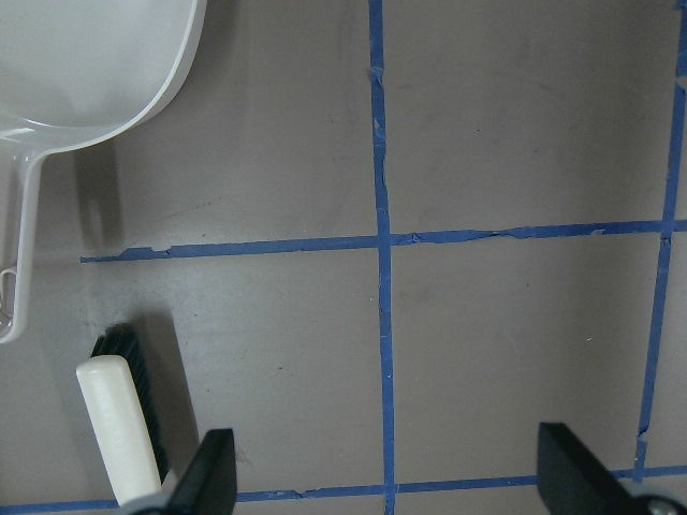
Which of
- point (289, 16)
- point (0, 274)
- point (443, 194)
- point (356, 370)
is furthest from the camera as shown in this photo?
point (356, 370)

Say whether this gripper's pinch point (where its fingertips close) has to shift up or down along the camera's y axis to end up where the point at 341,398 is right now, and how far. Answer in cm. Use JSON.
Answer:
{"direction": "down", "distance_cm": 6.9}

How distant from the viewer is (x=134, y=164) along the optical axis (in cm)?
39.5

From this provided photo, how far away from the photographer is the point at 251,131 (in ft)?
1.281

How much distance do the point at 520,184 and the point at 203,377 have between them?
31.6 centimetres

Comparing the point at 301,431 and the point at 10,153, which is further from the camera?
the point at 301,431

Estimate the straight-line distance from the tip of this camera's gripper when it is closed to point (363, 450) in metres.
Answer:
0.324

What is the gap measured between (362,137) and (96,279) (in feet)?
0.819

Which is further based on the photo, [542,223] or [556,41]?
[542,223]

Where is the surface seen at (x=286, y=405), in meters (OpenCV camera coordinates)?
(-0.054, 0.133, 0.448)

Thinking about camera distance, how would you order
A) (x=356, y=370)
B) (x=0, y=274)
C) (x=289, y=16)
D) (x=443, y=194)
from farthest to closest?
(x=356, y=370), (x=443, y=194), (x=289, y=16), (x=0, y=274)

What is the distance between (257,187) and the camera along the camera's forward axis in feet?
1.316

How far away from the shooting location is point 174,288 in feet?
1.377

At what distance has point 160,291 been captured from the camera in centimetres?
42.0

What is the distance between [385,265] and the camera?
1.375ft

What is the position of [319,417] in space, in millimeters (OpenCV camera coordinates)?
(-24, 145, 452)

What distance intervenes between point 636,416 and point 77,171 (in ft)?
1.740

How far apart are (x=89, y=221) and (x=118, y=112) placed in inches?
3.60

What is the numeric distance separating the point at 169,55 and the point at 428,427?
0.381 metres

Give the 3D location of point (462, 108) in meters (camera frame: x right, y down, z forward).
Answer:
(0.091, -0.116, 0.390)

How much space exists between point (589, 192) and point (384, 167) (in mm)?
170

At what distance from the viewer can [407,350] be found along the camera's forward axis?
0.438 m

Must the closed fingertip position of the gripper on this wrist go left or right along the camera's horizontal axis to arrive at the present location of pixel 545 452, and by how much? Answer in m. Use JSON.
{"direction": "right", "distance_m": 0.044}

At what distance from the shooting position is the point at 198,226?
0.408 m

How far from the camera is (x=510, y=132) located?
1.296 feet

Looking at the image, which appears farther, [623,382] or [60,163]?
[623,382]

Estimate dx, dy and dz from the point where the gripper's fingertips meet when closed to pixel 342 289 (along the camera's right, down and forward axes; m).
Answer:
(-0.014, -0.031, 0.263)
